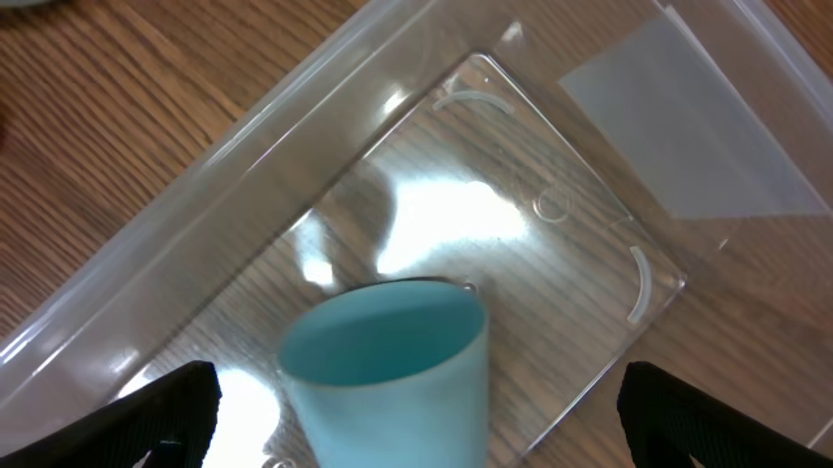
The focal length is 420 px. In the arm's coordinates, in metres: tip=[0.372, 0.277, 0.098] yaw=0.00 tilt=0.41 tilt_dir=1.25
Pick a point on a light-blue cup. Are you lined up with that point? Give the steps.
Light-blue cup: at (411, 319)
Going straight down, the gripper lands at: (383, 298)
Offset right in the image ≈ 0.013 m
Offset up in the image ≈ -0.009 m
Image right, in the arm's axes = (cos(yaw), sin(yaw)) = (cos(0.00), sin(0.00)) = (1.000, 0.000)
Image up, in the arm's axes = (-sin(yaw), cos(yaw)) = (0.000, 1.000)
Move = offset right * image right + offset up * image up = 0.013 * (1.000, 0.000) + (-0.009) * (0.000, 1.000) = (0.013, -0.009) m
Target = tip + move = (0.372, 0.277) + (0.013, -0.009) = (0.385, 0.268) m
Distance to move = sqrt(0.013^2 + (-0.009)^2) = 0.016 m
Lined up (within 0.02 m)? 0.016 < 0.02, so yes
